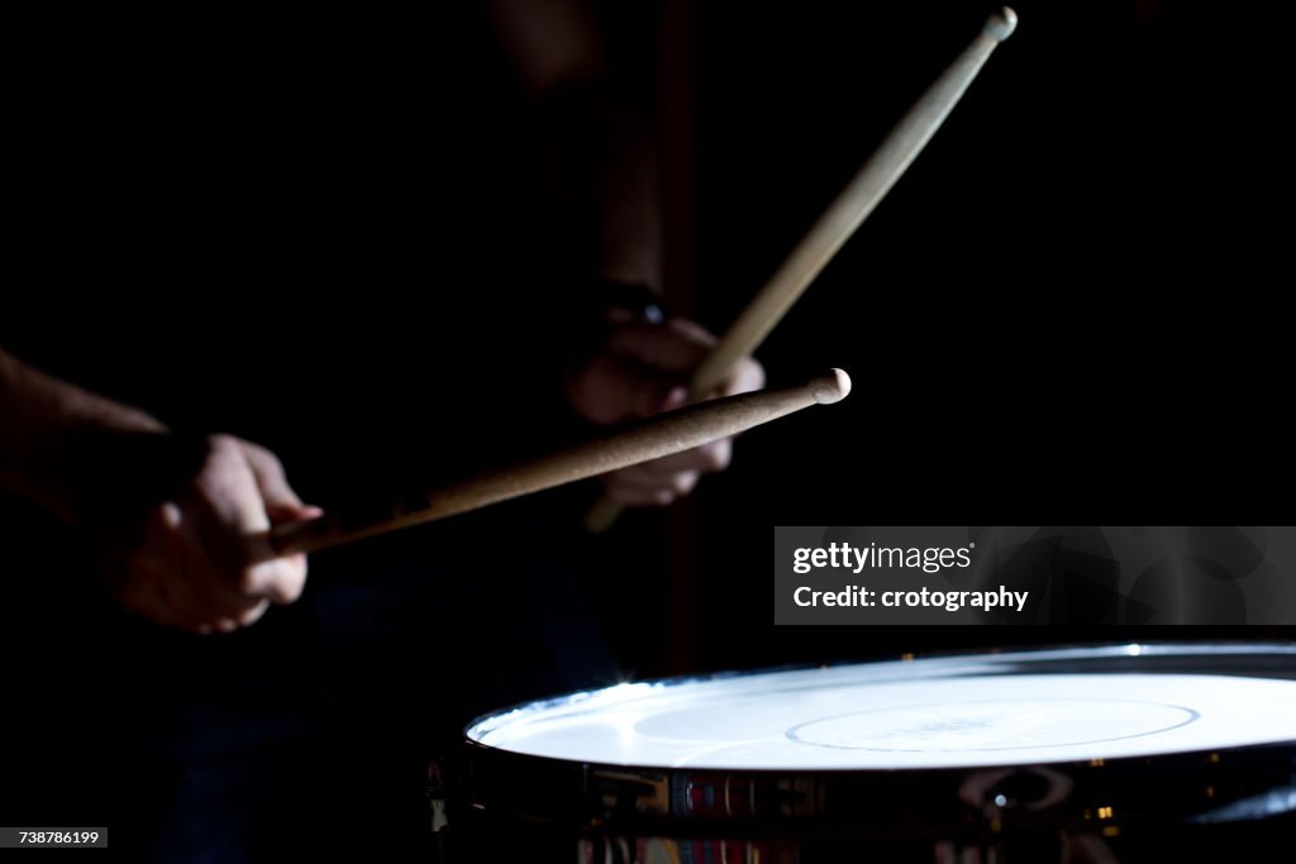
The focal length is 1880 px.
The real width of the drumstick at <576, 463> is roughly 0.6 inches.
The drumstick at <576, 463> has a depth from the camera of 37.6 inches.
